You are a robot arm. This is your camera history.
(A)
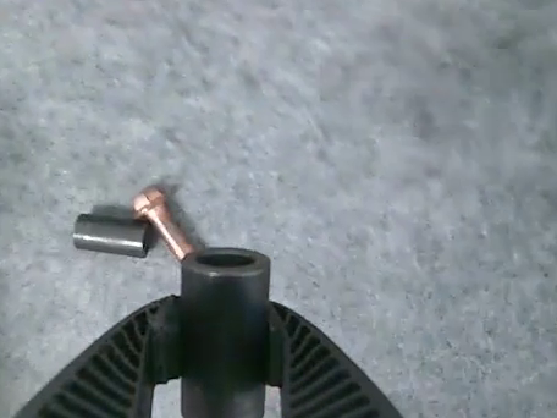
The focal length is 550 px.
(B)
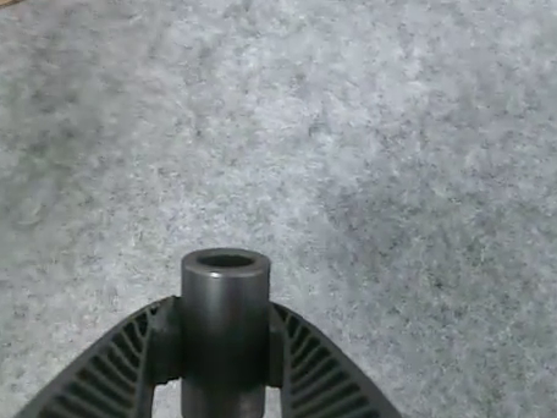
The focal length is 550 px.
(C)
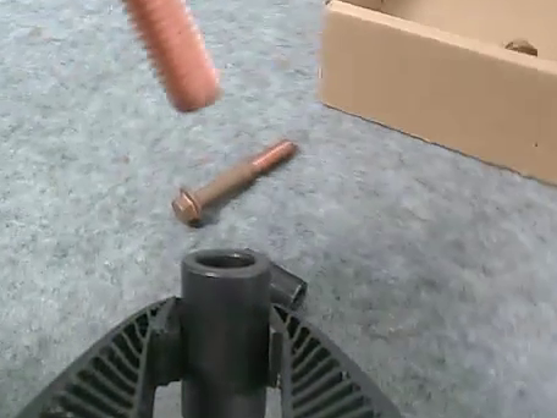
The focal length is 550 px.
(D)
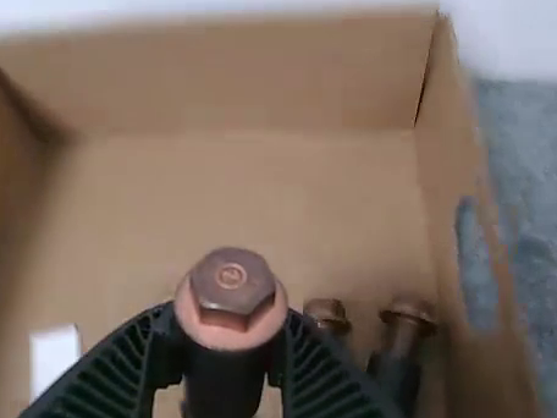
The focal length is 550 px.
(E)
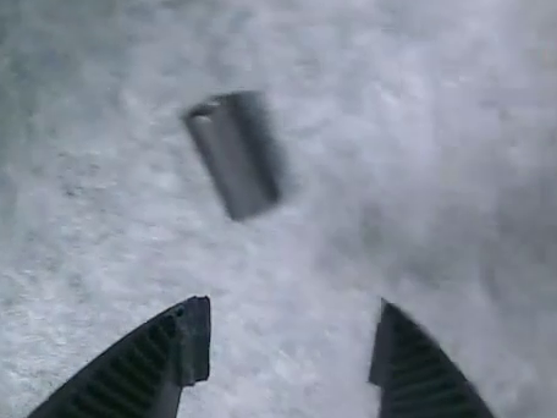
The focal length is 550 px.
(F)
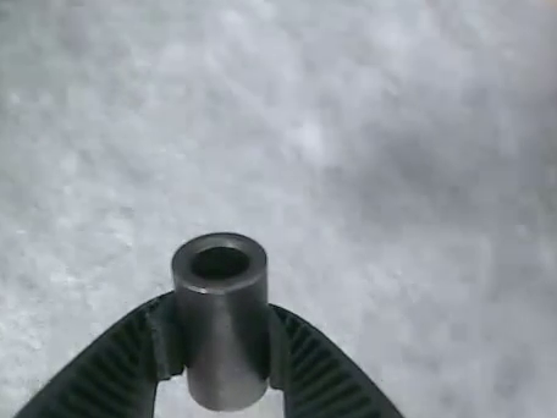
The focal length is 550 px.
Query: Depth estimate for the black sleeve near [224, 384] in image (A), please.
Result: I'd say 0.110m.
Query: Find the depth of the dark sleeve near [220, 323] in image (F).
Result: Maybe 0.112m.
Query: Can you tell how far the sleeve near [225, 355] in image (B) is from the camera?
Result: Depth: 0.117m.
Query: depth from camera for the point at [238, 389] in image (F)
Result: The depth is 0.122m.
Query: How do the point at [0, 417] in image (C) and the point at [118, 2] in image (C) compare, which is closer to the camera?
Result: The point at [0, 417] in image (C) is nearer.
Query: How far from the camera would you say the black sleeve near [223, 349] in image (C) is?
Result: Looks like 0.117m.
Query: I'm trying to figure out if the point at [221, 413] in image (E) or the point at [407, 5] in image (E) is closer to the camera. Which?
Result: The nearer one is the point at [407, 5] in image (E).
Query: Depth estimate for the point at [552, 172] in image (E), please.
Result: Close to 0.174m.
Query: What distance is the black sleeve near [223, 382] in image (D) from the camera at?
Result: About 0.114m from the camera.
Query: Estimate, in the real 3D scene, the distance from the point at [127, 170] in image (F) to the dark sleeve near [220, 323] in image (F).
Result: Approximately 0.094m.
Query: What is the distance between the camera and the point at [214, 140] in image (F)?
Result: 0.186m.
